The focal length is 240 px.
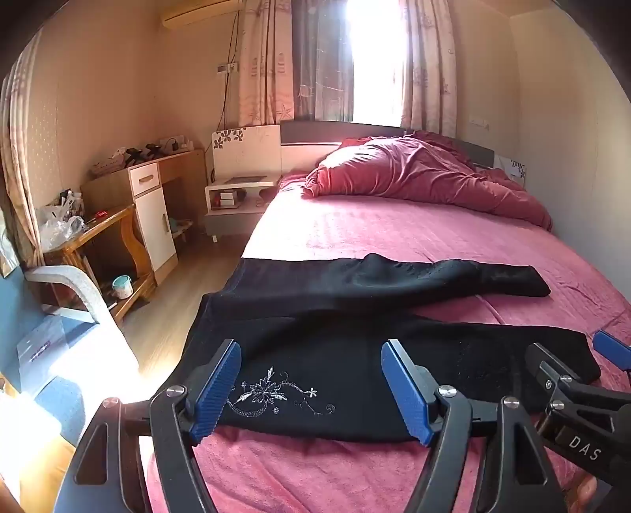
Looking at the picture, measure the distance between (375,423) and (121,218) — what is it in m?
1.304

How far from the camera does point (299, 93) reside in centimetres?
146.4

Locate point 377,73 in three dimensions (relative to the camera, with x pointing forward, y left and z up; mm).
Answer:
(1313, -510, 1533)

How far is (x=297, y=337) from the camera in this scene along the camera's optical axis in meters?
0.341

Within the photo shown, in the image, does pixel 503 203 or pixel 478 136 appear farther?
pixel 478 136

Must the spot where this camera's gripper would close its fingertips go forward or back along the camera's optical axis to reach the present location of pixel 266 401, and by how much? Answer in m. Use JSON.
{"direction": "forward", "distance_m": 0.129}

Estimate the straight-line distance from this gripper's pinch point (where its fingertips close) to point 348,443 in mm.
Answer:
180

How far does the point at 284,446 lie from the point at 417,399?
0.710ft

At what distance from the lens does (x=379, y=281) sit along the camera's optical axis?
0.435 m

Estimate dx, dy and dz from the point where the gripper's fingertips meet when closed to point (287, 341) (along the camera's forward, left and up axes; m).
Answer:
(0.205, 0.032, -0.058)

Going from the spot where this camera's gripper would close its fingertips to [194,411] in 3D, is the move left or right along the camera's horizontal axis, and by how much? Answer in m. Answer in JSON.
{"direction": "left", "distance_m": 0.038}

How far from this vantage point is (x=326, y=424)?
23.6 cm

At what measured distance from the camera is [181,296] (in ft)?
3.882

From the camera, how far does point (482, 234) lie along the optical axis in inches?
28.94

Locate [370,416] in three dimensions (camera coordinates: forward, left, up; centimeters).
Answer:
(24.2, -7.0, -16.3)

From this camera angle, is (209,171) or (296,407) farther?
(209,171)

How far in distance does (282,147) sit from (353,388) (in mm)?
1718

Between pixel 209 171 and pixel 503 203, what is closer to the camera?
pixel 503 203

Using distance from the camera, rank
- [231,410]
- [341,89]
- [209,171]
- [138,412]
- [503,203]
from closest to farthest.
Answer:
[138,412]
[231,410]
[503,203]
[341,89]
[209,171]

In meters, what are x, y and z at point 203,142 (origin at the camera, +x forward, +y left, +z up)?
(1.646, 0.876, 1.093)

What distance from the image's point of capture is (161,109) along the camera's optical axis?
1.445 m

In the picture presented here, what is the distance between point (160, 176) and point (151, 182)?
0.637 ft

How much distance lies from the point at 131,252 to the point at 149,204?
305mm

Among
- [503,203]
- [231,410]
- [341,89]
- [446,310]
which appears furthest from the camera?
[341,89]

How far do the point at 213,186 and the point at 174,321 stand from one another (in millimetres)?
997

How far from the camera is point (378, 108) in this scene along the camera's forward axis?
1.474 metres

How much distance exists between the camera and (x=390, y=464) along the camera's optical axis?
194 mm
